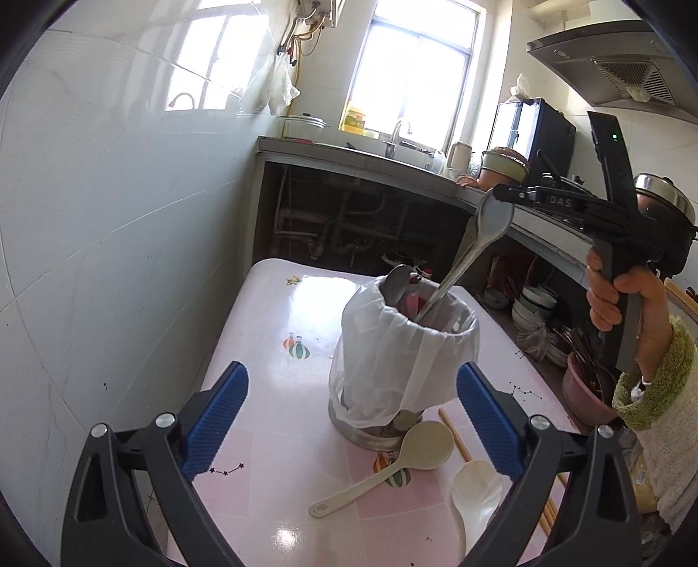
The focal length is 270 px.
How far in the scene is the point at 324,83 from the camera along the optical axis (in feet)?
4.156

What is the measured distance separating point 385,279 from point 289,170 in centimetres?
145.2

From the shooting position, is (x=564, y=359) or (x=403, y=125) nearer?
(x=564, y=359)

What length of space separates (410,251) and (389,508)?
1.491 m

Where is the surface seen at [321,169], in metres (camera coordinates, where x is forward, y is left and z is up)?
(1.102, 0.122, 0.556)

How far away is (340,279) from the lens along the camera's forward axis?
61.0cm

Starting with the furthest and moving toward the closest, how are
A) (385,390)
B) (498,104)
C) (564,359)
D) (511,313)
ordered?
(498,104), (511,313), (564,359), (385,390)

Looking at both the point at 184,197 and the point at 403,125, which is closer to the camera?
the point at 184,197

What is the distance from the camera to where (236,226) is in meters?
1.033

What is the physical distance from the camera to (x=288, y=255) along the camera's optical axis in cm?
176.5

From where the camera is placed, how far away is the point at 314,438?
0.257m

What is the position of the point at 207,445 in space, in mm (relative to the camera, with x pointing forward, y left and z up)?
(69, 46, -50)

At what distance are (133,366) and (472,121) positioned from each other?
6.885 feet

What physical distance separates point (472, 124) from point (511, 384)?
5.765ft

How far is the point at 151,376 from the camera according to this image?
1.567 ft

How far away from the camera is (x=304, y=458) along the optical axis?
0.763 feet

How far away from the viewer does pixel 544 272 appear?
42.12 inches

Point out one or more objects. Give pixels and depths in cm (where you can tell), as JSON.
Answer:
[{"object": "pink table", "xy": [279, 349], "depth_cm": 36.7}, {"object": "counter", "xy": [393, 166], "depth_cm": 107.7}, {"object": "white bag", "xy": [393, 349], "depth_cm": 19.5}, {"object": "beige spoon", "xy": [419, 445], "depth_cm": 25.5}, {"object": "white spoon", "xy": [476, 493], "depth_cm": 21.6}, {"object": "pink basin", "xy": [585, 393]}]
